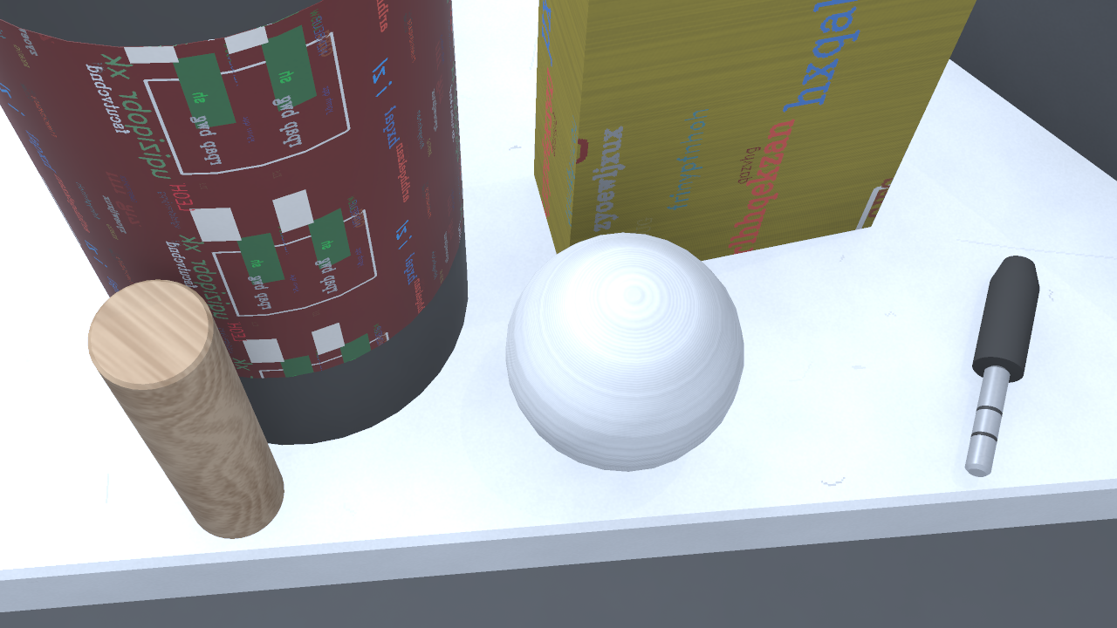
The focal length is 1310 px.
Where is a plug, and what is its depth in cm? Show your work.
Pixel: (1001, 352)
Endpoints: (973, 361), (1024, 371)
Size in the image = sqrt((1024 - 973)**2 + (371 - 361)**2) = 52 px
Actual size ~ 1.3 cm
Distance = focal length * actual size / size in the image = 1310 * 1.3 / 52 = 32.8 cm
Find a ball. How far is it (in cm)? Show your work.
Pixel: (624, 351)
Endpoints: (624, 233), (624, 471)
Size in the image = 471 - 233 = 238 px
Actual size ~ 5.5 cm
Distance = focal length * actual size / size in the image = 1310 * 5.5 / 238 = 30.3 cm
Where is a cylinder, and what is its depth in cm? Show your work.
Pixel: (188, 404)
Endpoints: (144, 440), (238, 378)
Size in the image = sqrt((238 - 144)**2 + (440 - 378)**2) = 113 px
Actual size ~ 2.2 cm
Distance = focal length * actual size / size in the image = 1310 * 2.2 / 113 = 25.5 cm
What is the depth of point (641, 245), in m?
0.299
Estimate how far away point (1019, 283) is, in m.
0.343
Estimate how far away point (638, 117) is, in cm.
28.9
